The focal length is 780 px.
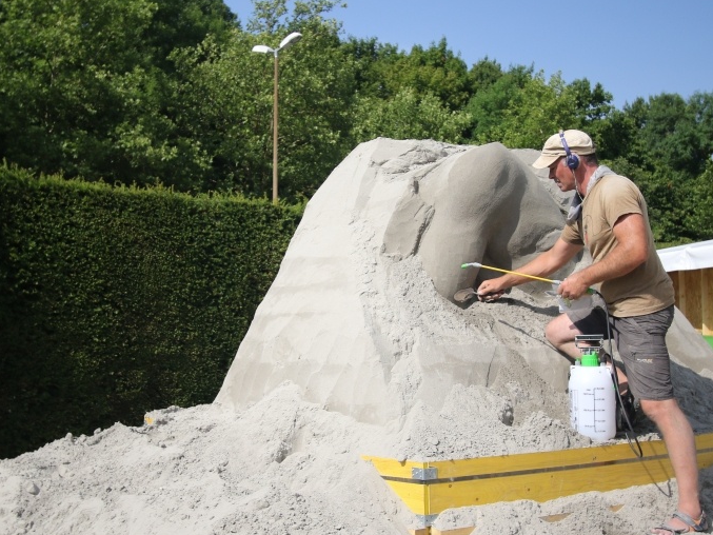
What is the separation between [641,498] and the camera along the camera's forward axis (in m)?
3.95

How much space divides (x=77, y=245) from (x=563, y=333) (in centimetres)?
486

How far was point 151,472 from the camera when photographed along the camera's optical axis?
13.0ft

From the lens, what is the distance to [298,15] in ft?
69.7

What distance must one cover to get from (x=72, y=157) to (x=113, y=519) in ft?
45.0

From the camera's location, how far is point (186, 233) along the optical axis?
8.23m

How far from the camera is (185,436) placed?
4517mm

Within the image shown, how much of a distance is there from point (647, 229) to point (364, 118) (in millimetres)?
19232

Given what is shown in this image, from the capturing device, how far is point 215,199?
8619 mm

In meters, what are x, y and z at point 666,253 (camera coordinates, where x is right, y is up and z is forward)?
(5.24, 0.24, 13.35)

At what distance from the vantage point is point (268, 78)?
61.8 feet

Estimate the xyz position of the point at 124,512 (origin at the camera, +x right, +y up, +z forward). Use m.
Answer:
(-1.04, -1.10, 3.51)

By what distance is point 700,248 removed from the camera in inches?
488

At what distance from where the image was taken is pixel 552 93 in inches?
961

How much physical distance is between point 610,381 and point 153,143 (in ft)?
49.3

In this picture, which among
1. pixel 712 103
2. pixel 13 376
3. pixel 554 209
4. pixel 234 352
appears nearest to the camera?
pixel 554 209

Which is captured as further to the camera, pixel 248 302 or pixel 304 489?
pixel 248 302

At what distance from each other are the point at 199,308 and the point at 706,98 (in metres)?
41.1

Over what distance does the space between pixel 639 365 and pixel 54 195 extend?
5.55 metres

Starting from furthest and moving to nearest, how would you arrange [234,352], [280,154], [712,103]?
[712,103], [280,154], [234,352]

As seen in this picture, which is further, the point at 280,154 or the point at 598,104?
the point at 598,104

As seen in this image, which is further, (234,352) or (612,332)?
(234,352)

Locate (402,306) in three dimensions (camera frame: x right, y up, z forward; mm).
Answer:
(263, -224, 4462)
